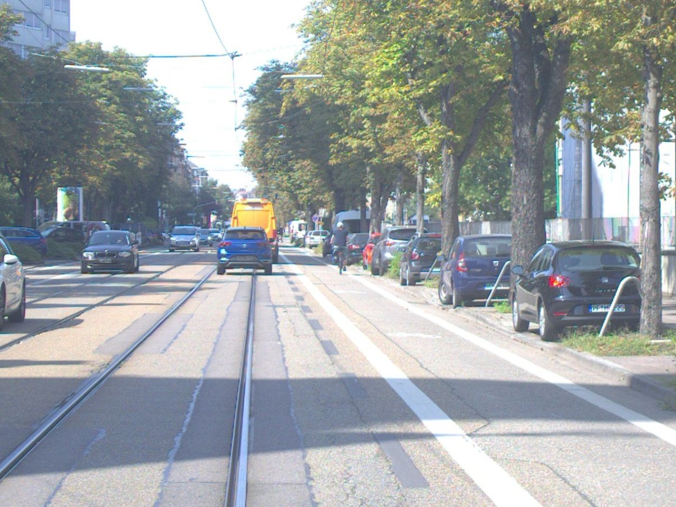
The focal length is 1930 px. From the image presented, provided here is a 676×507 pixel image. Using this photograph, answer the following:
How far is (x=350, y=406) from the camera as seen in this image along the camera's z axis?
1666 centimetres

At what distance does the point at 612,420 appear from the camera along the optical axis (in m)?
16.2

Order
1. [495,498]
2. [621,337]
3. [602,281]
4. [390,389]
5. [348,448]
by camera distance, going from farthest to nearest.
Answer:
[602,281], [621,337], [390,389], [348,448], [495,498]

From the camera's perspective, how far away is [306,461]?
41.5ft

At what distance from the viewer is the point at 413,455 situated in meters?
12.9

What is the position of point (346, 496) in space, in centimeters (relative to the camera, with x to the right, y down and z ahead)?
(5, 139, 1111)

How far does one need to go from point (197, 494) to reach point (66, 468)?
4.71 feet

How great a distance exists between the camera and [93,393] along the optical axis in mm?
17836

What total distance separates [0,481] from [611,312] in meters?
17.0

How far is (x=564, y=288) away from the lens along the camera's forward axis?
2751 centimetres

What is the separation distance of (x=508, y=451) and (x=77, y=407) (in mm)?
4574

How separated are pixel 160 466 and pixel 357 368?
8.93 meters

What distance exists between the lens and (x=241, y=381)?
19167mm

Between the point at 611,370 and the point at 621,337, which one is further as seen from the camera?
the point at 621,337

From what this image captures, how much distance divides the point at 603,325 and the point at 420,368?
634 cm

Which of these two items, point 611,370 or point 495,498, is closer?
point 495,498

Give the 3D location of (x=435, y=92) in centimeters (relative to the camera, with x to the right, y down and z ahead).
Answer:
(248, -407, 4902)

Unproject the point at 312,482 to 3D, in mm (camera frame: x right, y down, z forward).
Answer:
(-155, 1381, 11705)

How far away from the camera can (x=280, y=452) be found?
13.1m

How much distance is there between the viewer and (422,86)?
49898 mm

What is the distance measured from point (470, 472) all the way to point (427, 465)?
40 centimetres

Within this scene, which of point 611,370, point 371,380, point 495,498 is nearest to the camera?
point 495,498

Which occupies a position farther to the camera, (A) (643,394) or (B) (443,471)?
(A) (643,394)
